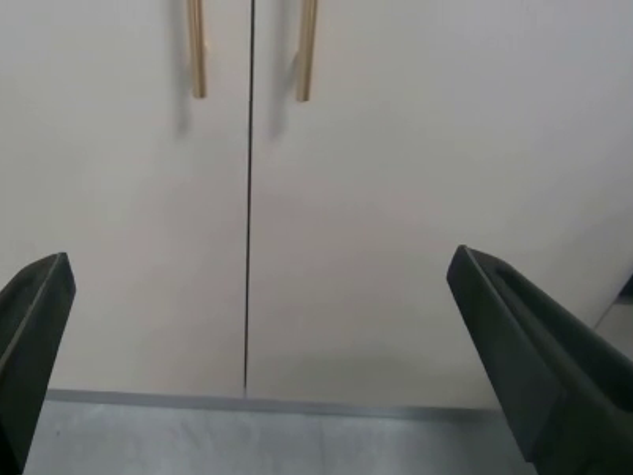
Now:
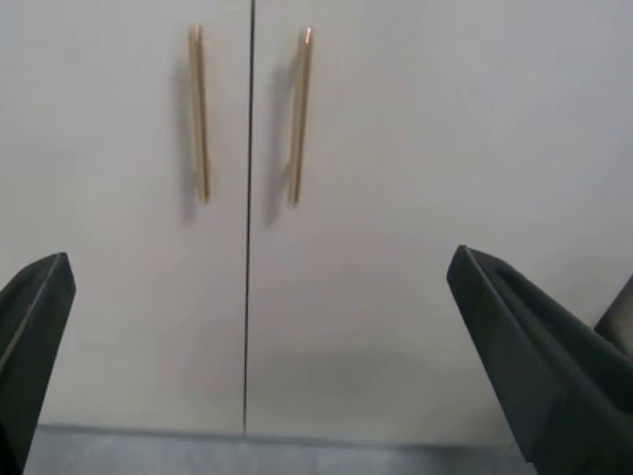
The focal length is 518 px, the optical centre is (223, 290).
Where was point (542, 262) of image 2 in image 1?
[584, 184]
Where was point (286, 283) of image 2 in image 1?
[293, 211]
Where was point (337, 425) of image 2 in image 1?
[346, 387]
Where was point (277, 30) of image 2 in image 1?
out of view
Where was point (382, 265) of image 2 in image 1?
[403, 188]
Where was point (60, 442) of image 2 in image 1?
[46, 412]
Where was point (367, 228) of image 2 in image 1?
[386, 139]
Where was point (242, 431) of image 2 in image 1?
[242, 393]
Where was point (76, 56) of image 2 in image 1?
out of view
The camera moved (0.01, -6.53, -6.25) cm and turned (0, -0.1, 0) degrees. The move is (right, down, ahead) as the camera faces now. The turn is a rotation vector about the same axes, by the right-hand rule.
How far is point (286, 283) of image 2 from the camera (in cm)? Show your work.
In image 1: (293, 211)
Lens distortion: small
Corrected for the turn = (293, 211) rotated by (0, 0.1, 0) degrees = (294, 211)
Parallax in y = 211 - 283 = -72 px
Pixels from centre = 211 - 290 = -79 px
Depth = (focal length * move down - pixels from centre * move ahead) / parallax = (518 * (-6.53) - (-79) * (-6.25)) / (-72) = (-3382.54 - 493.75) / (-72) = -3876.29 / (-72) = 53.8 cm
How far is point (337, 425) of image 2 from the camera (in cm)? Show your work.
In image 1: (346, 387)
Lens distortion: small
Corrected for the turn = (346, 387) rotated by (0, 0.1, 0) degrees = (347, 387)
Parallax in y = 387 - 425 = -38 px
Pixels from centre = 387 - 290 = 97 px
Depth = (focal length * move down - pixels from centre * move ahead) / parallax = (518 * (-6.53) - 97 * (-6.25)) / (-38) = (-3382.54 - (-606.25)) / (-38) = -2776.29 / (-38) = 73.1 cm
